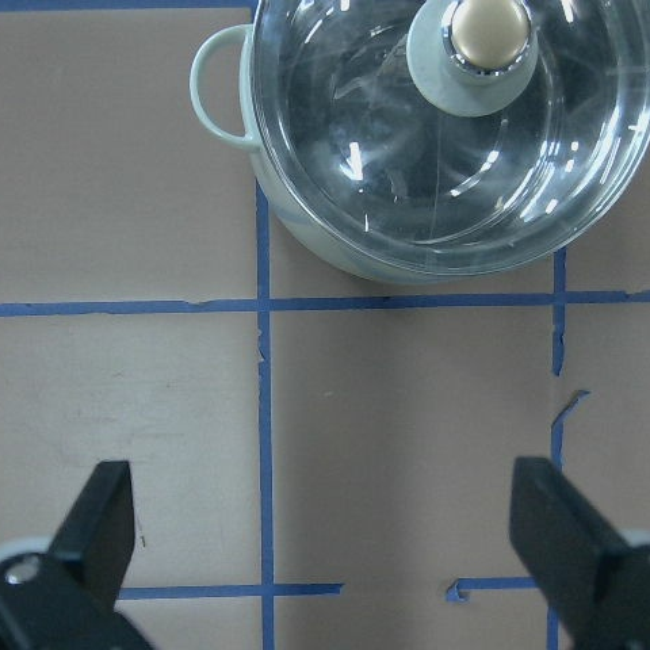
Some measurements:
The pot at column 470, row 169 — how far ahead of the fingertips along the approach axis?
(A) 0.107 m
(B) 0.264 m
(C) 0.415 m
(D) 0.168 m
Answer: B
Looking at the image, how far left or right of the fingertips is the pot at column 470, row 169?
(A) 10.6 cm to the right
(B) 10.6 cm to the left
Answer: A
